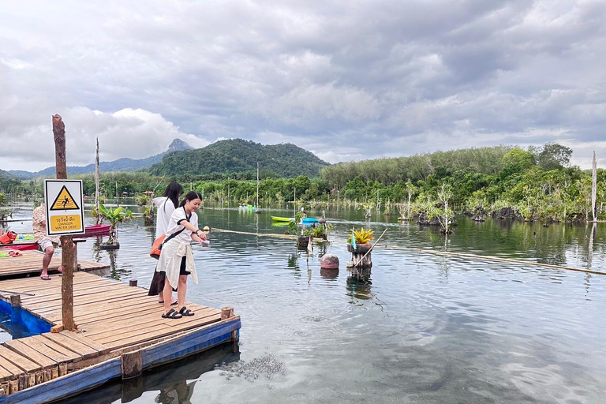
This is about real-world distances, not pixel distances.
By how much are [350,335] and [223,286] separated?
4.97 metres

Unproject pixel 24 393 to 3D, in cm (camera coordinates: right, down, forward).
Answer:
(-308, 211, 427)

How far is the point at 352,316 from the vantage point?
8680mm

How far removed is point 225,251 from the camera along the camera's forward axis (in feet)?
60.3

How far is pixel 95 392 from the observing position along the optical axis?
5.08 metres

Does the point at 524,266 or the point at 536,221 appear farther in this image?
the point at 536,221

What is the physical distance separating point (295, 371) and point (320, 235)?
16759mm

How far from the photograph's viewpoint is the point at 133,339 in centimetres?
553

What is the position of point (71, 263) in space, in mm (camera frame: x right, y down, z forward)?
(-3404, 899, 5680)

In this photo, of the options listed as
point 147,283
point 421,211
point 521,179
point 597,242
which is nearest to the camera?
point 147,283

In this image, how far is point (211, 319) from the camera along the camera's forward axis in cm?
656

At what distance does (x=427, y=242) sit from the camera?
77.3 feet

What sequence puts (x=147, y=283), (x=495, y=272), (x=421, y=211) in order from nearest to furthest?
1. (x=147, y=283)
2. (x=495, y=272)
3. (x=421, y=211)

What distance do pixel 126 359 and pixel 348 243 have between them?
956 centimetres

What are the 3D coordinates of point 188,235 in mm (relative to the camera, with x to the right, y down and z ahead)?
(-1872, 547, 6301)

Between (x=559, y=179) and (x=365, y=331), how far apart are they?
5324 centimetres

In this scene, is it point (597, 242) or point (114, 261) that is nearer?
point (114, 261)

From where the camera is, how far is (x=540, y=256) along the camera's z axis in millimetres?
18203

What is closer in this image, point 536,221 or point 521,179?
point 536,221

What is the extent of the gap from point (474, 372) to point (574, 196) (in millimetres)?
49410

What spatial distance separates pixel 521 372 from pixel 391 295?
182 inches

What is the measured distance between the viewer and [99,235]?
755 inches

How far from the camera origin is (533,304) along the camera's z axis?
1004 cm
